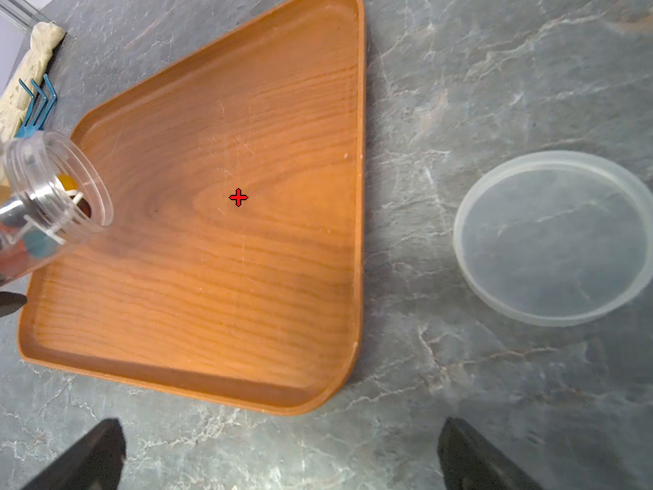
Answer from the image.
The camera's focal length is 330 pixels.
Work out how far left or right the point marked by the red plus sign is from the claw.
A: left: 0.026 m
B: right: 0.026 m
A
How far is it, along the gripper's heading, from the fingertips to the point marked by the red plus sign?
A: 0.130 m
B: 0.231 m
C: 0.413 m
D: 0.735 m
A
